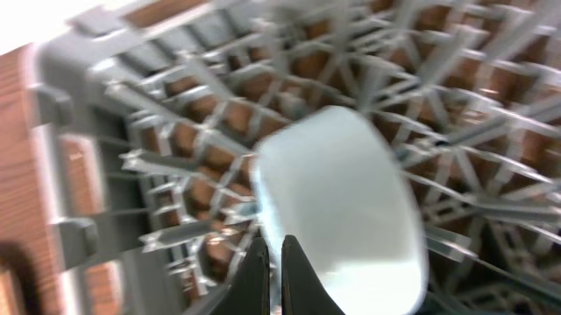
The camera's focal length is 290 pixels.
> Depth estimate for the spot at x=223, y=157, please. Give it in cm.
The range from the camera to the spot at x=223, y=157 is 26.4 cm.
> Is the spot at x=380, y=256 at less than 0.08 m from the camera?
No.
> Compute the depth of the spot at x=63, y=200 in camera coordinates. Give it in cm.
The z-distance from the camera to the spot at x=63, y=200 is 18.1 cm.
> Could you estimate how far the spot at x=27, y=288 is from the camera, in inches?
The estimated depth of the spot at x=27, y=288 from the camera is 11.1 in.
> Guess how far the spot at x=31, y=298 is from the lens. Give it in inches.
The spot at x=31, y=298 is at a depth of 11.1 in.
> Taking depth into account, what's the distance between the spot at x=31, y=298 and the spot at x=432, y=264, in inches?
The actual distance between the spot at x=31, y=298 and the spot at x=432, y=264 is close to 14.7 in.
